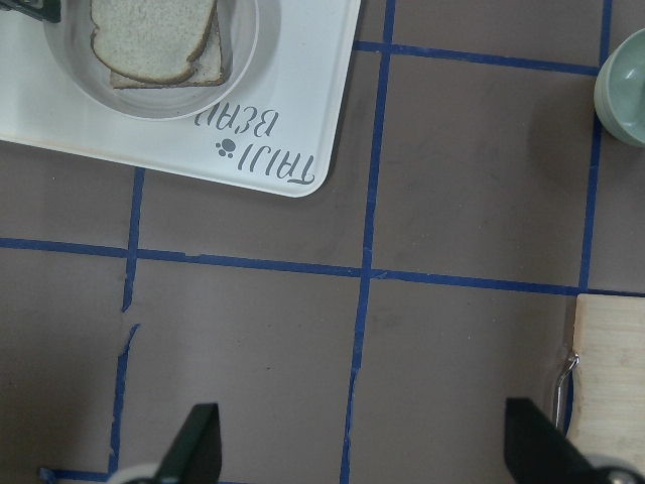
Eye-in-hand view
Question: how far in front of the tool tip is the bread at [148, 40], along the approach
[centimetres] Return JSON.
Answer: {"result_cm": 31.2}

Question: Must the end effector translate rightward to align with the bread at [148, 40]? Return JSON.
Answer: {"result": false}

